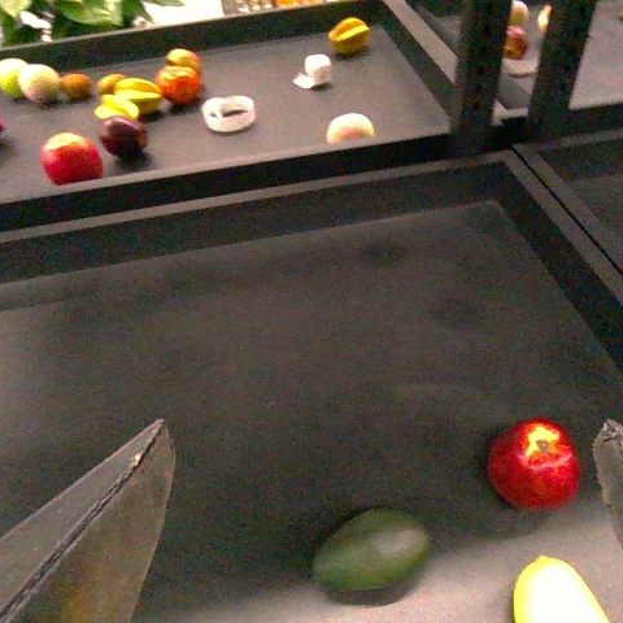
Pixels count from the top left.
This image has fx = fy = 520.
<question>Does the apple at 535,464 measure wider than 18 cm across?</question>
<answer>Nope</answer>
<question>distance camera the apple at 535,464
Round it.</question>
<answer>44 cm</answer>
